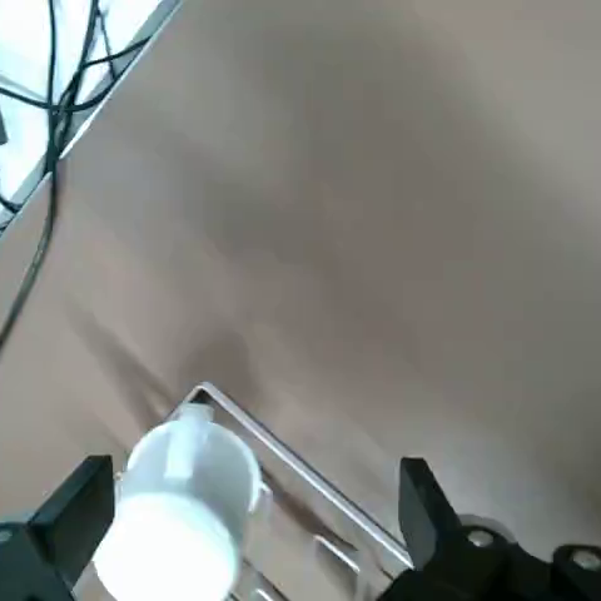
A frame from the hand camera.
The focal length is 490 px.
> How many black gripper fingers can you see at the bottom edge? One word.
Two
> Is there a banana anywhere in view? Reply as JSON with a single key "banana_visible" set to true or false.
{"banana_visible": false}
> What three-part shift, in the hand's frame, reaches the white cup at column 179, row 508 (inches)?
1.5 left, then 1.7 down, then 1.9 forward
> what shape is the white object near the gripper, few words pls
roughly cylindrical, rounded
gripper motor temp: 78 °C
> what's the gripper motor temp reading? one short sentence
The gripper motor temperature reads 78 °C.
